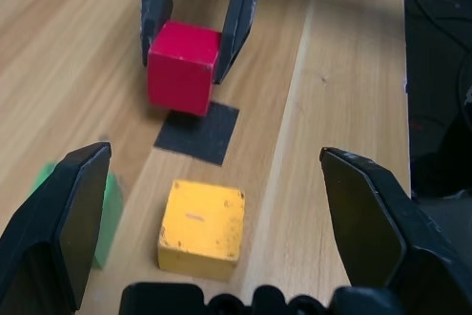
(1) What's the yellow block's width? Report lengths in m.
Solution: 0.040
(2) For this image, determine the depth of the yellow block. Report lengths in m.
Solution: 0.184
